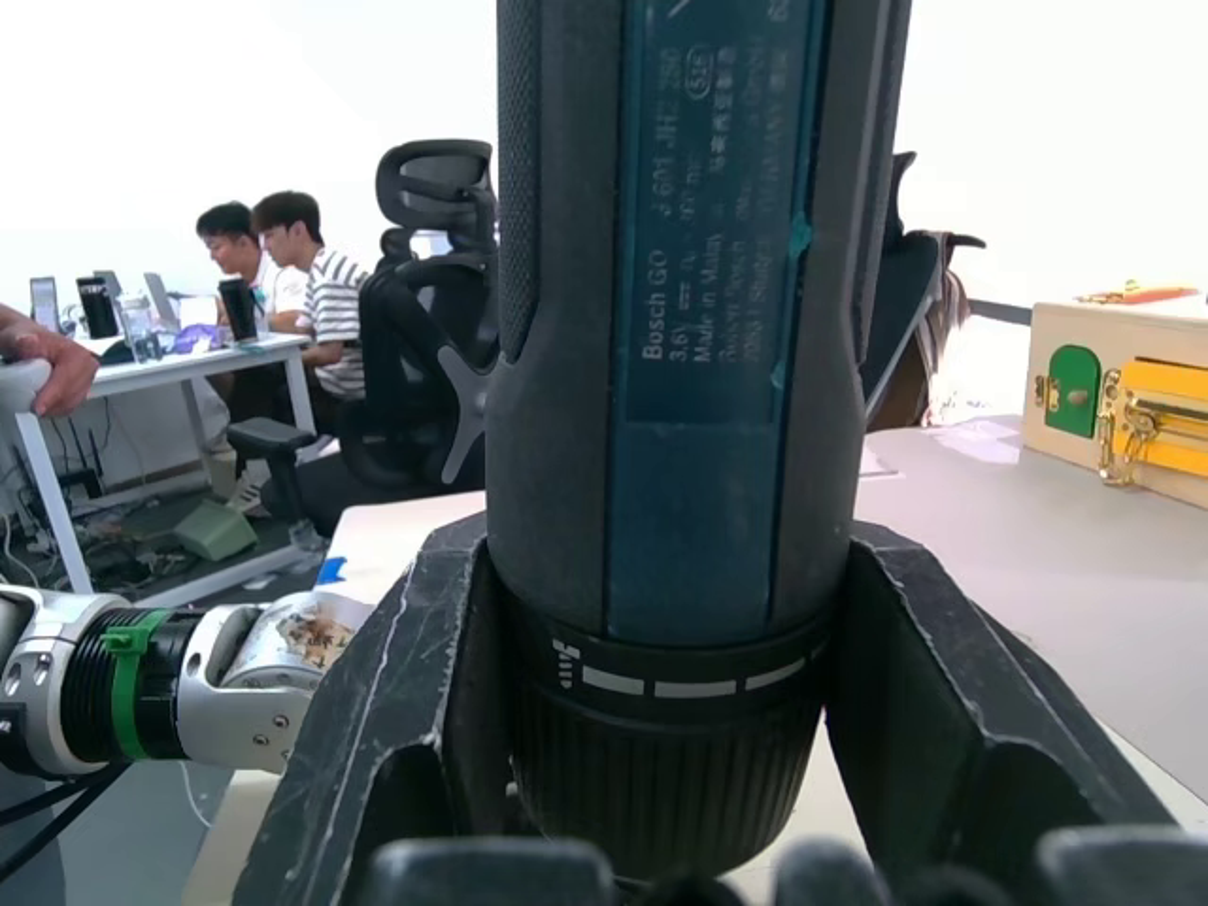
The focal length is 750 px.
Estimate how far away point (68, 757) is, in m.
0.283
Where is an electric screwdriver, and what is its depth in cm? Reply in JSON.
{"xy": [689, 227], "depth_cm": 5.9}
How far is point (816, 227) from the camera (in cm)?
6.0
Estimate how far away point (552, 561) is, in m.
0.068
